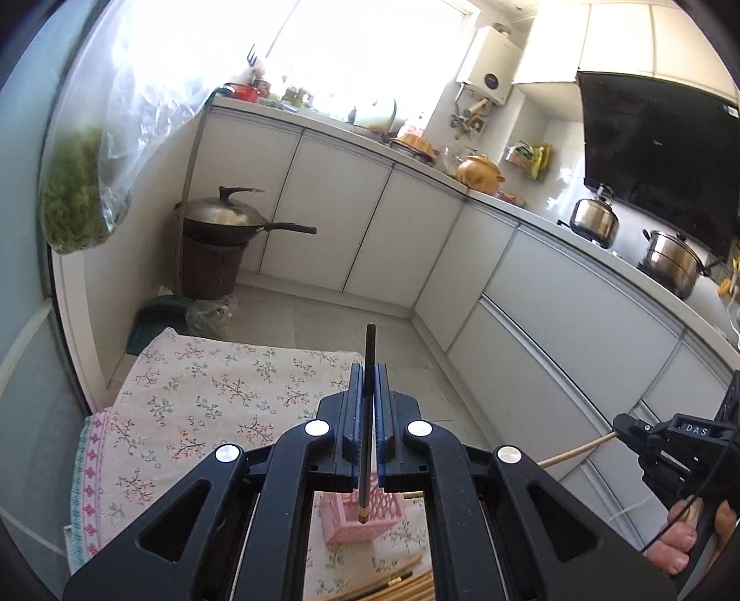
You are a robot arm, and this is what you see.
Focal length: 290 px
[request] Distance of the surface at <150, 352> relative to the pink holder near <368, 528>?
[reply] Around 48.9 cm
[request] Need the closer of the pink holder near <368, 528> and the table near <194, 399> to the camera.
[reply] The pink holder
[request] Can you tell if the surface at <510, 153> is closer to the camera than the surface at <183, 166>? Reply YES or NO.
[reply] NO
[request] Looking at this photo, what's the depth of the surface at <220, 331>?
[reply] Around 78.7 cm
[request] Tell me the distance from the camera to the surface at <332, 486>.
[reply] Around 6.5 cm
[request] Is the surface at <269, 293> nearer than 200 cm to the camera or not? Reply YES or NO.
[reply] YES
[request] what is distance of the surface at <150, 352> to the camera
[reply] Around 43.1 cm
